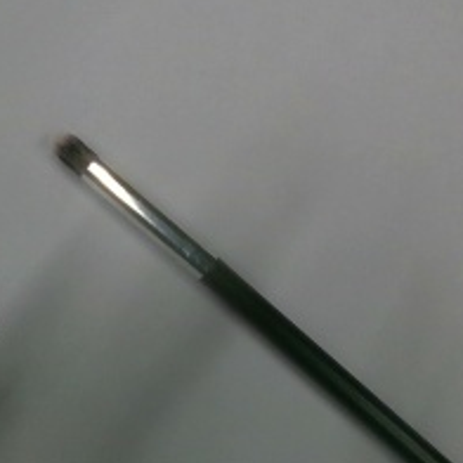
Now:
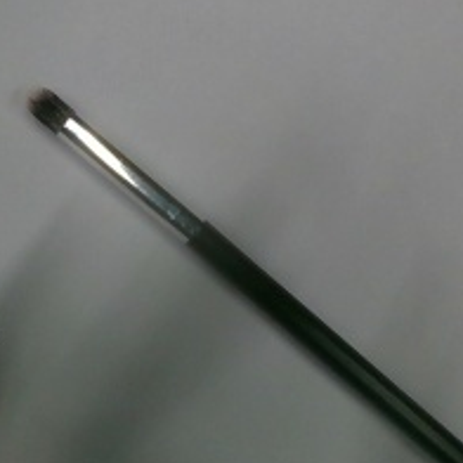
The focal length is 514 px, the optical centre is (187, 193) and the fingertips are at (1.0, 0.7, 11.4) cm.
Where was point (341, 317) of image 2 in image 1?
[340, 340]
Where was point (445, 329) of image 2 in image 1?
[441, 340]
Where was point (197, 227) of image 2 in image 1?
[210, 264]
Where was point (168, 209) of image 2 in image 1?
[184, 246]
